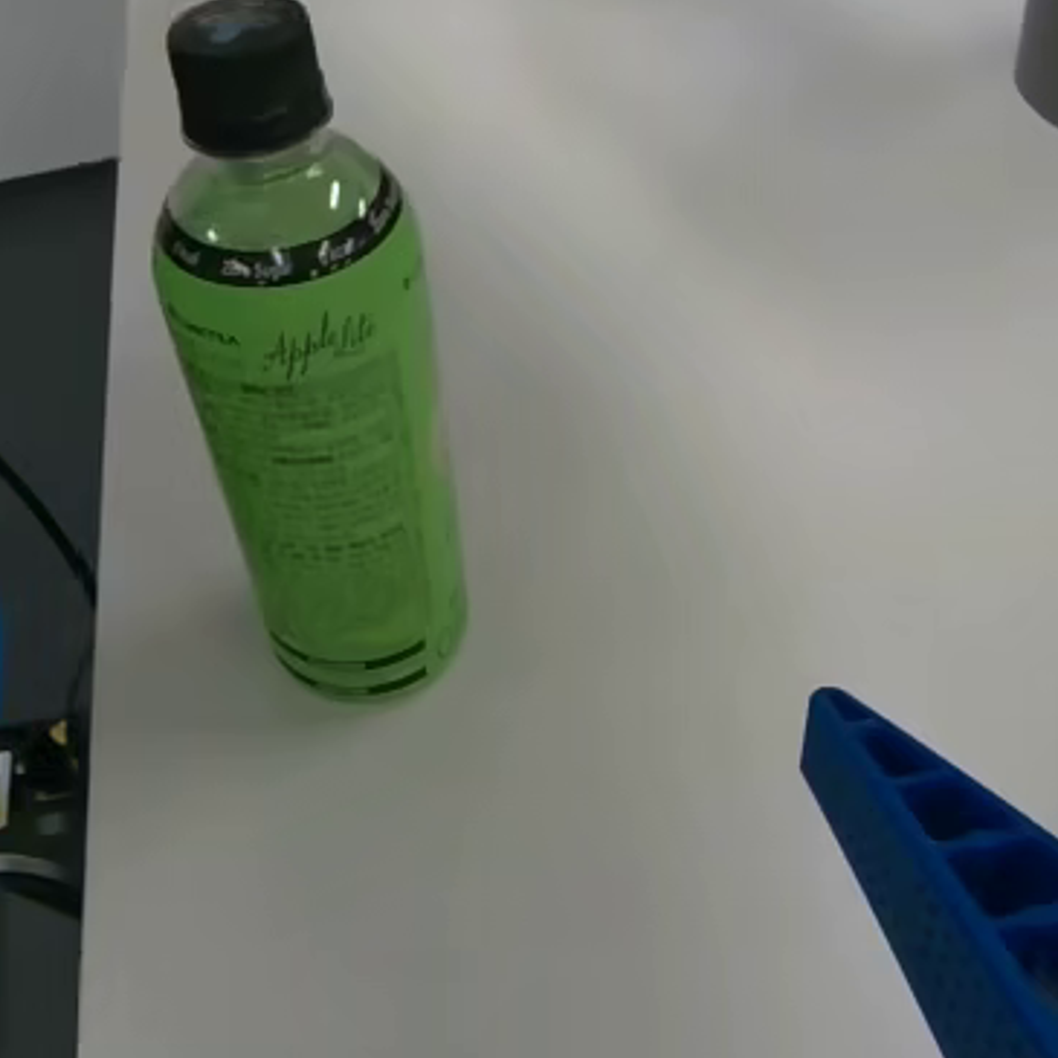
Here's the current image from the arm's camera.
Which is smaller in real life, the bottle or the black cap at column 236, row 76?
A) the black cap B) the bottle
A
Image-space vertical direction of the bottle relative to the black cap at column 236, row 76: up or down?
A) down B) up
A
